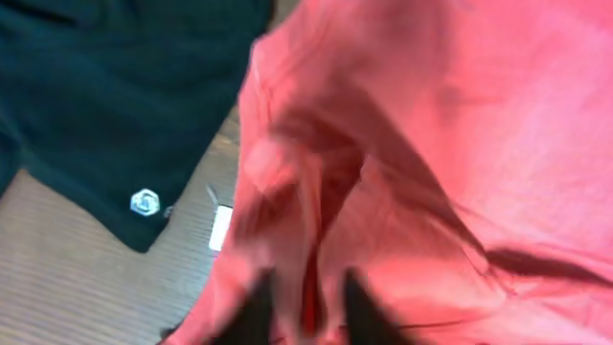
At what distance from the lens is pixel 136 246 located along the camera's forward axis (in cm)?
21.4

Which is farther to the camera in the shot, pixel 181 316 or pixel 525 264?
pixel 181 316

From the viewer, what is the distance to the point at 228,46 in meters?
0.206

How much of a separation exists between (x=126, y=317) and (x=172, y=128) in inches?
5.72

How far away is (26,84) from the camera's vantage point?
200 mm

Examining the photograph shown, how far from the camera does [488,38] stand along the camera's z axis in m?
0.193

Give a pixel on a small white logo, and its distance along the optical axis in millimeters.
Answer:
[145,202], 212 millimeters

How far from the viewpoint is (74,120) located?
0.206m

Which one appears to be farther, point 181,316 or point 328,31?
point 181,316

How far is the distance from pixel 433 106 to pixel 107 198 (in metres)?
0.227

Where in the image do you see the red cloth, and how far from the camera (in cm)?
(431, 144), 20.1 cm

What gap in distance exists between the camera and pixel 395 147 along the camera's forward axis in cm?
20.2

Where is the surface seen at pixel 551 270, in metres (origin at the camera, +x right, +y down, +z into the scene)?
(0.159, 0.064, 0.202)

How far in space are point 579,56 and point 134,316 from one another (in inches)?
13.81

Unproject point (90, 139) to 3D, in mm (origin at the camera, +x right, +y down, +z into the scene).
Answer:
(-147, -23, 208)

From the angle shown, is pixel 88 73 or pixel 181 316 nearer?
pixel 88 73

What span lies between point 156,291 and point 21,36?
0.191m

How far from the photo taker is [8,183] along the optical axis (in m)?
0.223

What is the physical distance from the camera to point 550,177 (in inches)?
7.89
